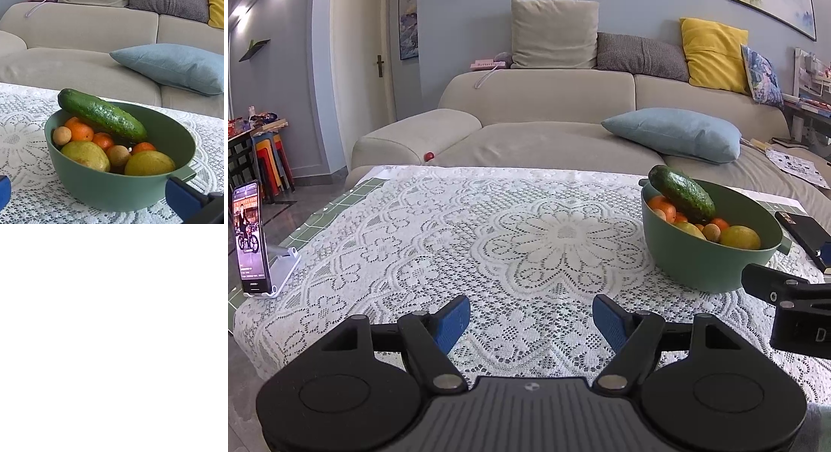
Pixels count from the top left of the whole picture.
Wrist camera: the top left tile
**How far back from the lens is the cucumber at column 102, row 114? Round it. Say it as you would aloud.**
Thirty-three centimetres.

**Can you estimate how wide the cucumber at column 102, row 114 actually is? Round it. Say it as you would aloud.**
Four centimetres.

**Which is further off, the green bowl at column 118, row 191 or the yellow lemon-like fruit at column 148, row 163?**
The yellow lemon-like fruit.

